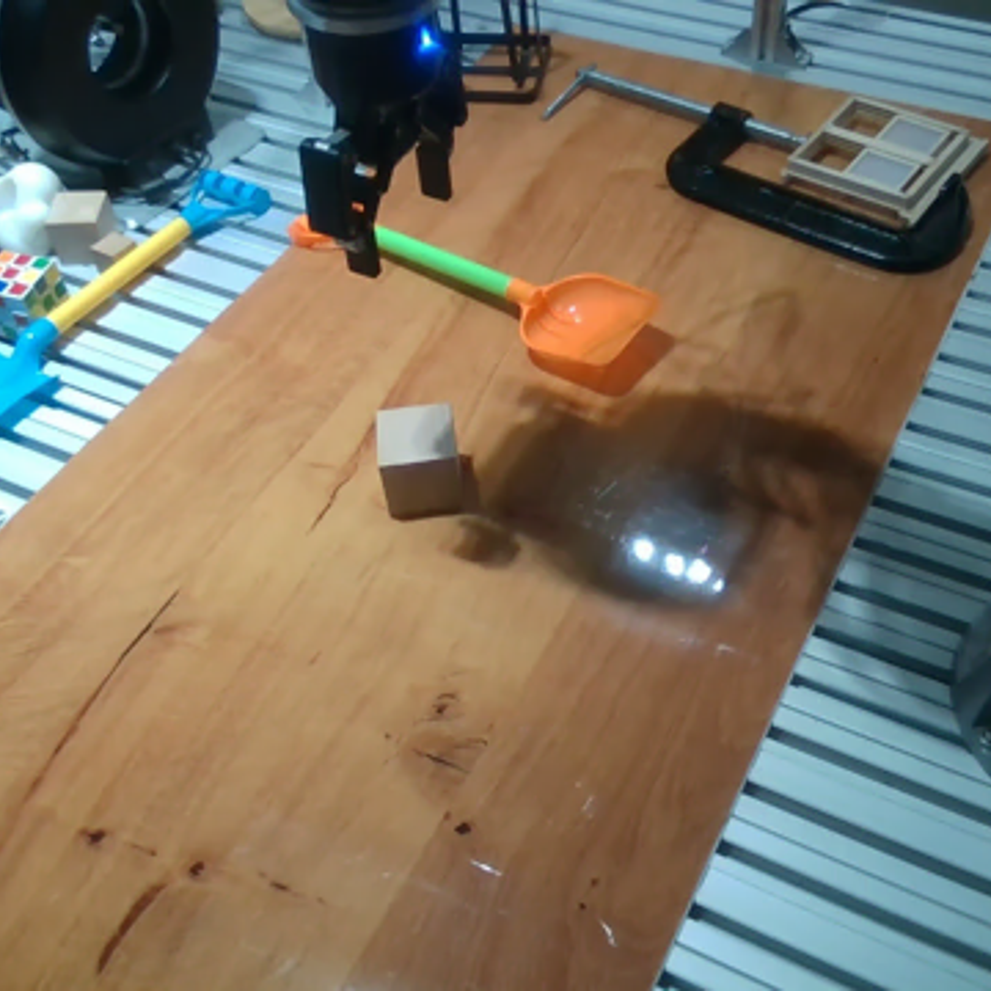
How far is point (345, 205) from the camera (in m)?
0.74
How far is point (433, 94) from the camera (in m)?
0.83
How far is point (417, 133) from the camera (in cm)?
78.8
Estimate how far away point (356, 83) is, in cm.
71.5
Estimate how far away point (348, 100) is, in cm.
72.5
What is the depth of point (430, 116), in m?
0.79
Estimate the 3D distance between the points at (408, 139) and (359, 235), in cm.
6.8
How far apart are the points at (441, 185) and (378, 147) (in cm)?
10.2
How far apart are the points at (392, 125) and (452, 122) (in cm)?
8.9
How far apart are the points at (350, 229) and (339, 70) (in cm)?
9.0
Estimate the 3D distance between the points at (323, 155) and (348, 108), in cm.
3.3
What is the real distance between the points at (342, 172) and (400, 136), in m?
0.05
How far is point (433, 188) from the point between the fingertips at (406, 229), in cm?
4.3
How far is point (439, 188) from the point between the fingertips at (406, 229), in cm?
4.3
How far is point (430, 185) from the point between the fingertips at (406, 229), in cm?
4.3
